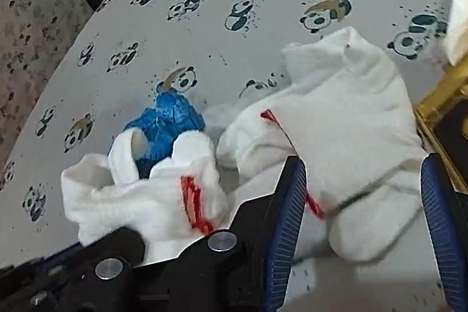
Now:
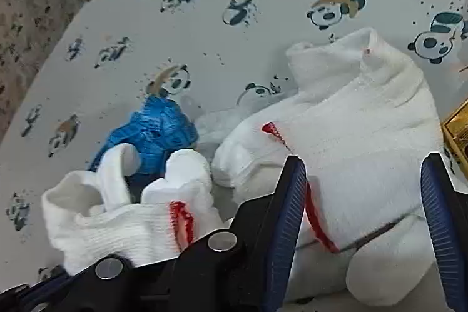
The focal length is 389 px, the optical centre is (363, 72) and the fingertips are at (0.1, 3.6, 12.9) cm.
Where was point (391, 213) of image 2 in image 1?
[368, 180]
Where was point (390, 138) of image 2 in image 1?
[368, 120]
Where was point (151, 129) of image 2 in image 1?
[163, 119]
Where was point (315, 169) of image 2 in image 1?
[304, 148]
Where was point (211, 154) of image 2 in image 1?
[216, 138]
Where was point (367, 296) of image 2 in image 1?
[348, 253]
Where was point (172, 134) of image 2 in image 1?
[182, 122]
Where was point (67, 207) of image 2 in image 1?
[83, 183]
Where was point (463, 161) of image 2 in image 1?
[432, 139]
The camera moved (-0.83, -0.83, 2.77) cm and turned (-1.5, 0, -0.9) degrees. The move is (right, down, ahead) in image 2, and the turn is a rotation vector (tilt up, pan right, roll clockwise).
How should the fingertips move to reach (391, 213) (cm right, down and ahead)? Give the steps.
Same point in image 1: (368, 180)
Lens distortion: small
Corrected for the turn = (368, 180) rotated by (1.5, 0, 0.9) degrees = (366, 169)
Disparity in y = 169 − 213 = -44 px
Pixels from centre = 169 − 72 = 97 px
Depth = (focal length × move down − pixels from centre × move ahead) / disparity = (389 × (-0.83) − 97 × 2.77) / (-44) = (-322.87 − 268.69) / (-44) = -591.56 / (-44) = 13.4 cm
Right of the camera ≈ 1.0 cm
Down from the camera ≈ 5.1 cm
From the fingertips = (right, down, depth) − fingertips = (1.0, 5.1, 13.4) − (0.1, 3.6, 12.9) = (0.9, 1.5, 0.5) cm
Between the fingers? maybe
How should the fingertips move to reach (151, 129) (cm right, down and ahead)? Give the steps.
Same point in image 1: (163, 119)
Lens distortion: too large to triangulate
Estimated depth ≈ 16.6 cm
Right of the camera ≈ -10.2 cm
Down from the camera ≈ 2.8 cm
From the fingertips = (right, down, depth) − fingertips = (-10.2, 2.8, 16.6) − (0.1, 3.6, 12.9) = (-10.3, -0.8, 3.7) cm
Between the fingers? no
